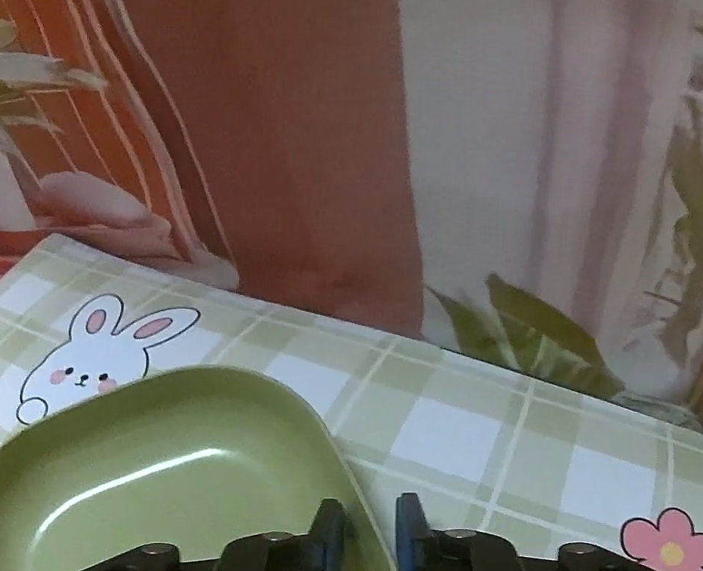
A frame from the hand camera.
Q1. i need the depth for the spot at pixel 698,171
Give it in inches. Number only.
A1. 6

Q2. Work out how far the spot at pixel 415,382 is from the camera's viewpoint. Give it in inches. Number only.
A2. 9

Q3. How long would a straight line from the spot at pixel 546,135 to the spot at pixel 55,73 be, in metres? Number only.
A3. 0.23

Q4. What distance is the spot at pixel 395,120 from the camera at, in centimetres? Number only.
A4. 20

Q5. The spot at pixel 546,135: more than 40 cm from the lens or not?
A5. no

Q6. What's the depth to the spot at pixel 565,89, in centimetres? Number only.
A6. 17

